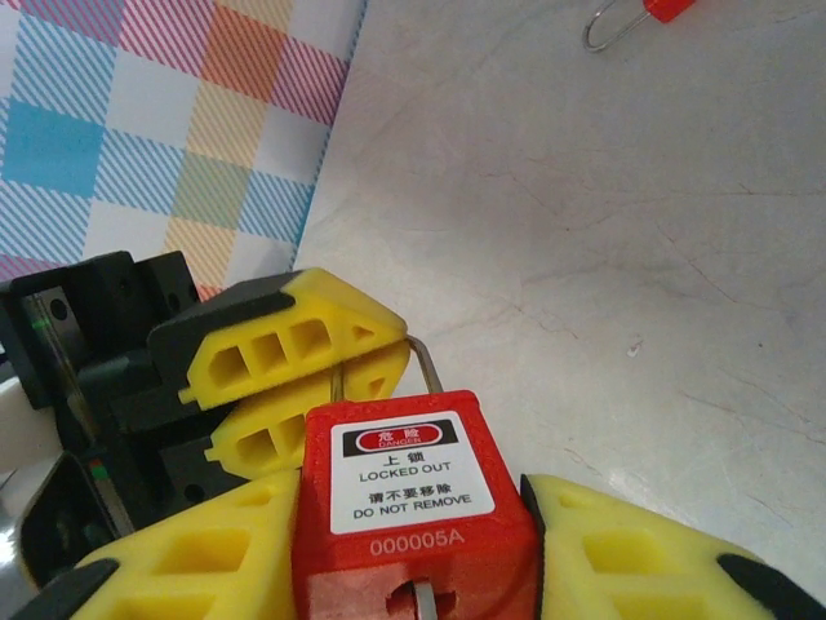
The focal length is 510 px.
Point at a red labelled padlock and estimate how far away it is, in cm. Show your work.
Pixel: (408, 497)
Opposite edges: (298, 505), (523, 505)
Size in pixels = 523 − 298 = 225 px
Real size ≈ 3.6 cm
Distance = focal length × real size / size in pixels = 510 × 3.6 / 225 = 8.2 cm
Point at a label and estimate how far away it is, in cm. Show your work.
Pixel: (408, 470)
Opposite edges: (332, 480), (477, 462)
Size in pixels = √((477 − 332)² + (480 − 462)²) = 146 px
Real size ≈ 2.5 cm
Distance = focal length × real size / size in pixels = 510 × 2.5 / 146 = 8.7 cm
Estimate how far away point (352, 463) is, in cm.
8.8
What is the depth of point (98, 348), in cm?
15.3
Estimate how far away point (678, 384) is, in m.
0.249
